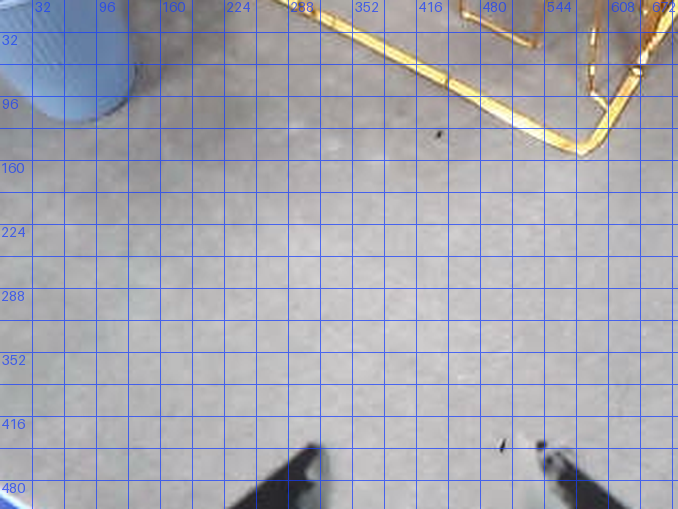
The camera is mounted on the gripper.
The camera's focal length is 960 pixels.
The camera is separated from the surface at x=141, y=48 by 528 millimeters.
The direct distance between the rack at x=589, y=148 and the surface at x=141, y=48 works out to 241 millimeters.
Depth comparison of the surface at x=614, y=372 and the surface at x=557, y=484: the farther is the surface at x=614, y=372.
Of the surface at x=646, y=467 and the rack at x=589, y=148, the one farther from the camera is the rack at x=589, y=148.
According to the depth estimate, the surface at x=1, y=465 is 441 millimeters from the camera.
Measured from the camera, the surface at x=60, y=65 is 460 millimeters away.
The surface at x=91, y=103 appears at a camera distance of 497 millimeters.
